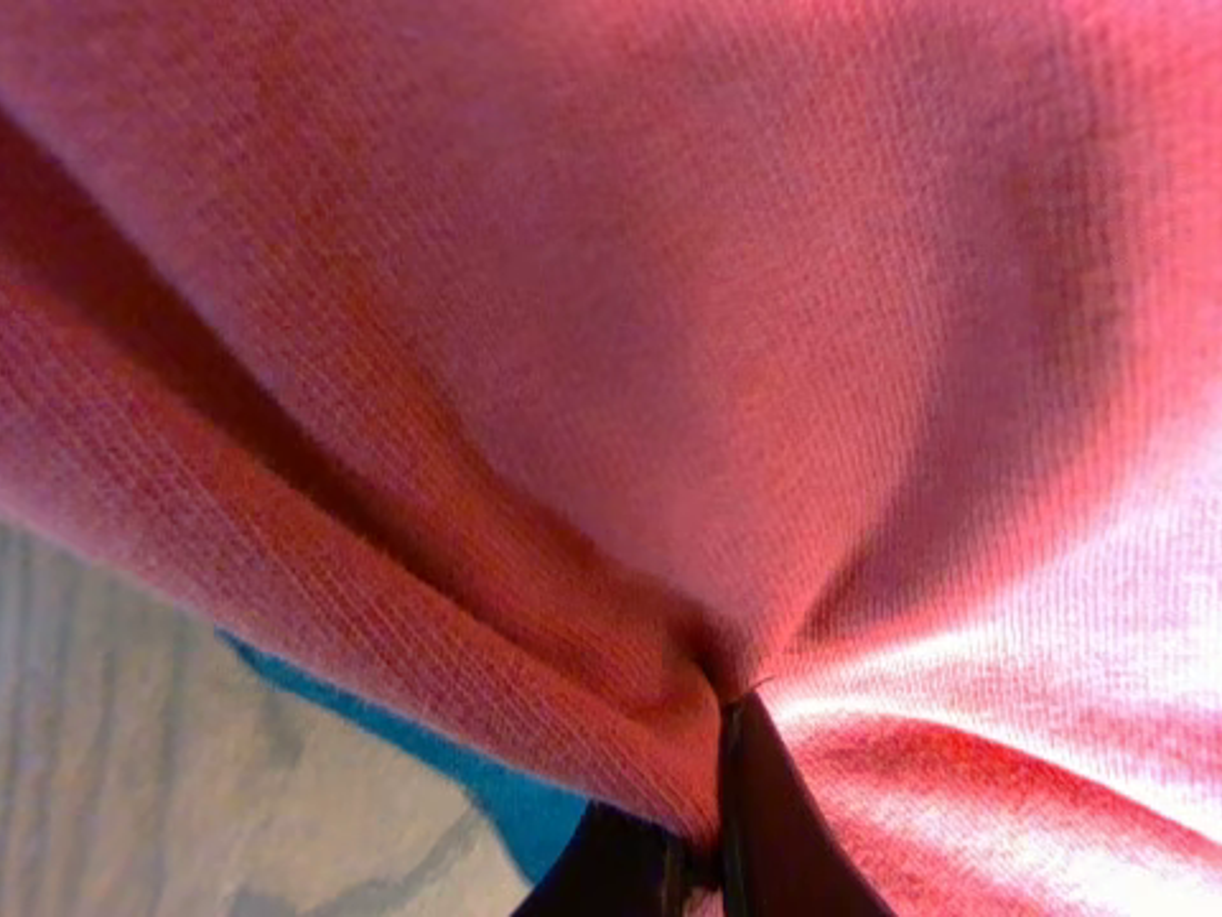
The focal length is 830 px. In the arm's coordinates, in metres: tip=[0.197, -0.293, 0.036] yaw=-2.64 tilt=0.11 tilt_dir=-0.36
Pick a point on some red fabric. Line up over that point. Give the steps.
Red fabric: at (627, 357)
Going straight down, the gripper lands at: (713, 590)
Offset right in the picture ≈ -0.012 m
Offset up in the picture ≈ 0.038 m
Picture right, in the arm's axes = (cos(yaw), sin(yaw)) = (cos(-2.64), sin(-2.64)) = (-0.877, -0.481)
Picture up, in the arm's axes = (-sin(yaw), cos(yaw)) = (0.481, -0.877)
Move = offset right · picture right + offset up · picture up = -0.012 · (-0.877, -0.481) + 0.038 · (0.481, -0.877) = (0.029, -0.028) m
New position = tip + move = (0.197, -0.293) + (0.029, -0.028) = (0.226, -0.321) m
Length of the move = √(0.029² + (-0.028)²) = 0.040 m
Lined up before moving (within 0.02 m)? 0.040 ≥ 0.02, so no
